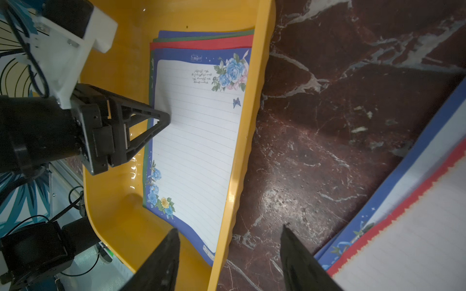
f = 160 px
fingertips to the red-scalloped sheet near (416, 239): 6.3 in
